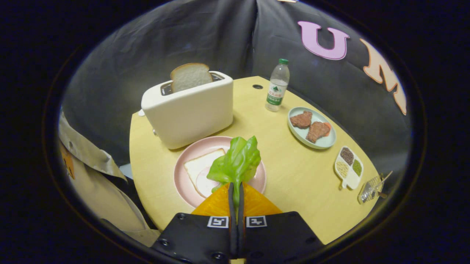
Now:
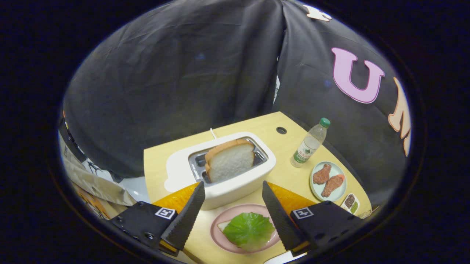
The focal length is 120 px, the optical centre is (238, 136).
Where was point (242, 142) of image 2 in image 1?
[198, 64]
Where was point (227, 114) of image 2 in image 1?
hidden
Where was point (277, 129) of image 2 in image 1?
[254, 86]
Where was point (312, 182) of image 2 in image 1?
[291, 125]
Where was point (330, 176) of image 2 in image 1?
[312, 121]
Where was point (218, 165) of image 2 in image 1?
[179, 81]
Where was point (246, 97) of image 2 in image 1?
[225, 67]
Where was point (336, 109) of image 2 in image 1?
[310, 67]
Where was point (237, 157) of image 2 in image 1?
[195, 75]
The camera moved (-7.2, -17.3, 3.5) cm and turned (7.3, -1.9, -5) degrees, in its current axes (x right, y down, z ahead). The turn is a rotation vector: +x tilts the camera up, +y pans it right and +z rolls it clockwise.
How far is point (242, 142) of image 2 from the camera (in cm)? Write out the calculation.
In image 1: (198, 64)
Lens distortion: too large to triangulate
Depth ≈ 19.7 cm
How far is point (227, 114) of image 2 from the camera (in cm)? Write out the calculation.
In image 1: hidden, so can't triangulate
Depth ≈ 76.7 cm
